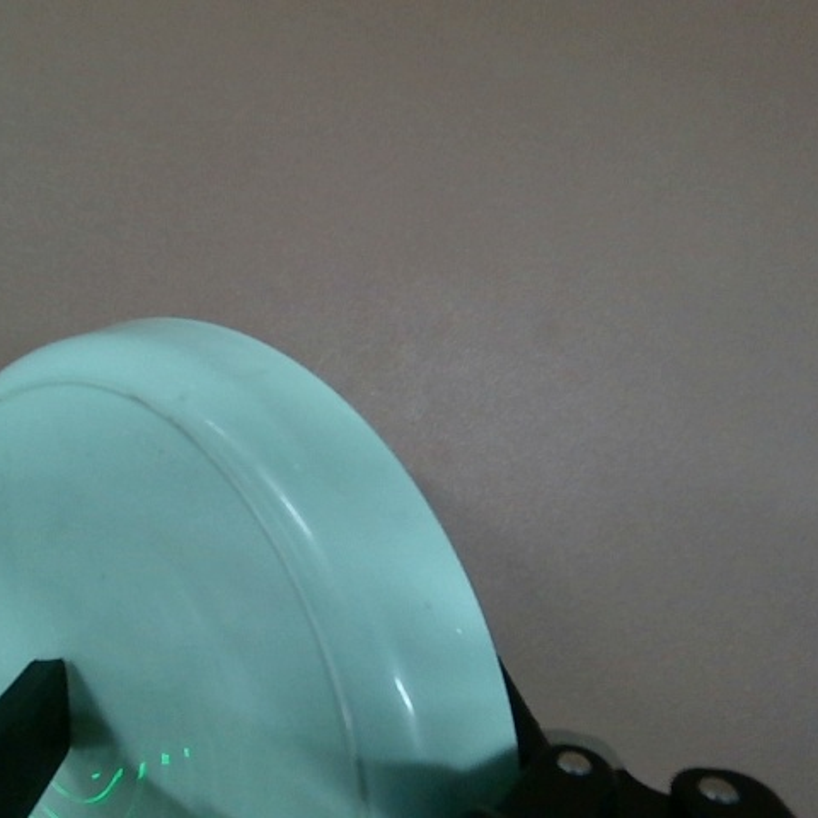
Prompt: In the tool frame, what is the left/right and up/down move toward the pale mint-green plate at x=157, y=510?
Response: 16 mm to the left, 50 mm up

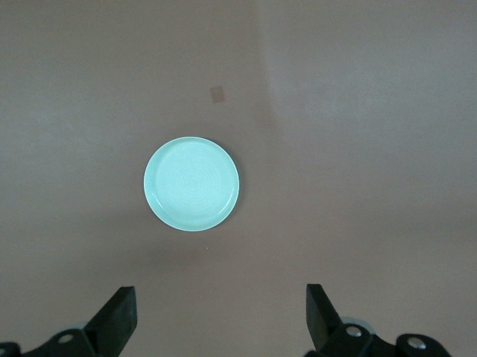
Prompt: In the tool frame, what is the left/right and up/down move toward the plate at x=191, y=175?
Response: 88 mm to the left, 39 mm up

